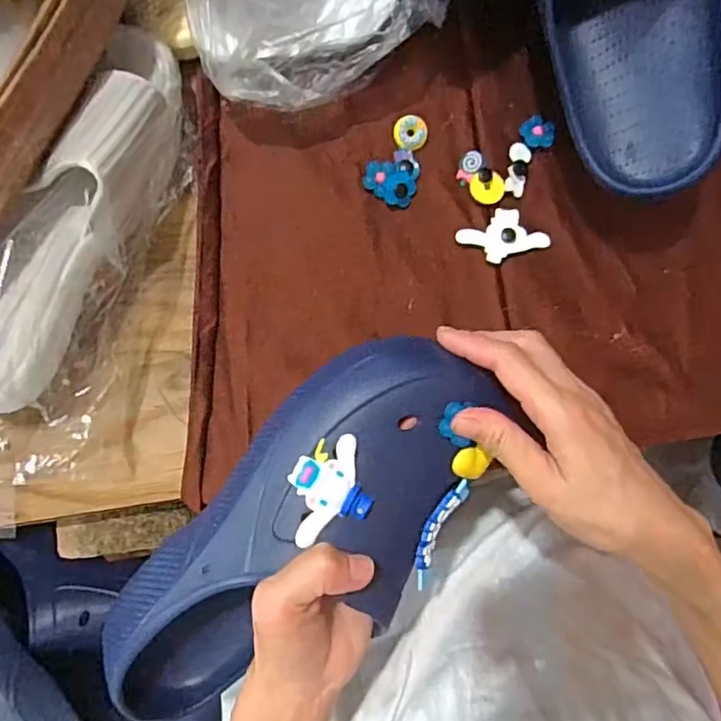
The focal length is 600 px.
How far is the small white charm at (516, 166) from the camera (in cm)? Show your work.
Edges: (522, 142), (514, 197)
True size ≈ 4.0 cm
Size in pixels = √((522 - 514)² + (197 - 142)²) = 56 px
Depth = focal length · true size / size in pixels = 600 · 4.0 / 56 = 42.9 cm
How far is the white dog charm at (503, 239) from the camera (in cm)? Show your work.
Edges: (454, 236), (551, 243)
True size ≈ 6.8 cm
Size in pixels = √((551 - 454)² + (243 - 236)²) = 97 px
Depth = focal length · true size / size in pixels = 600 · 6.8 / 97 = 42.1 cm
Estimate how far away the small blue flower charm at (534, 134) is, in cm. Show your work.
Edges: (518, 132), (555, 132)
True size ≈ 2.6 cm
Size in pixels = 555 - 518 = 37 px
Depth = focal length · true size / size in pixels = 600 · 2.6 / 37 = 42.2 cm
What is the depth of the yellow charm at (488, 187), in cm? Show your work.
Edges: (468, 187), (505, 187)
True size ≈ 2.6 cm
Size in pixels = 505 - 468 = 37 px
Depth = focal length · true size / size in pixels = 600 · 2.6 / 37 = 42.2 cm
